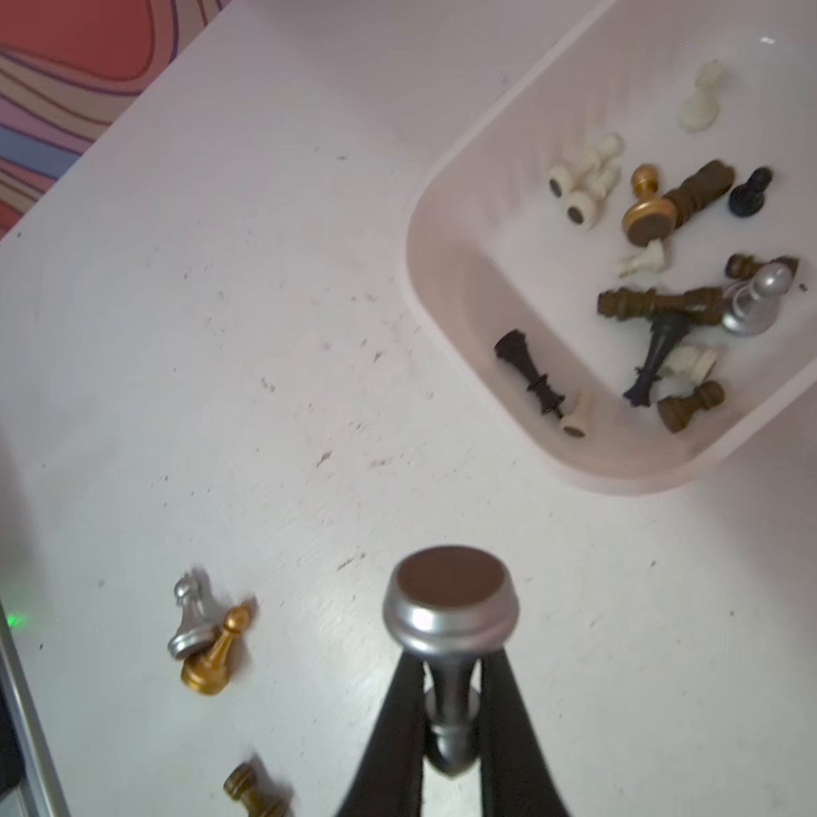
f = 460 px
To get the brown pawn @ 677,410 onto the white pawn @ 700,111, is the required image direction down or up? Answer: Up.
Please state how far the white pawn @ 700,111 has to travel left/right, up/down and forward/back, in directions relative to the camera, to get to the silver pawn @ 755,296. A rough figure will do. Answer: Right 1 cm, down 10 cm, back 3 cm.
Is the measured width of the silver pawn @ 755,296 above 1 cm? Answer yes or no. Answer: Yes.
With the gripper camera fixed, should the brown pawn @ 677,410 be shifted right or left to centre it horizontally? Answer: Left.
